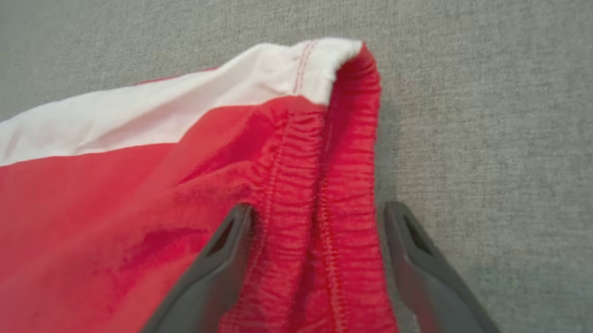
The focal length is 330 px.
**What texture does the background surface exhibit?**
It has a fine, woven texture.

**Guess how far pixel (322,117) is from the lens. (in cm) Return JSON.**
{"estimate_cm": 10.2}

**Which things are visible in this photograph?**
Red and white fabric, a grey surface and two dark gripper fingers

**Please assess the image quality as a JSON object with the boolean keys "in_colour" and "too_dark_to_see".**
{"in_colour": true, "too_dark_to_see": false}

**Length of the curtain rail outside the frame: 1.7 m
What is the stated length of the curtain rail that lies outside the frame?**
1.7 m

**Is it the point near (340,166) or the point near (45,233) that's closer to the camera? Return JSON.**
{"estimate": "point near (340,166)"}

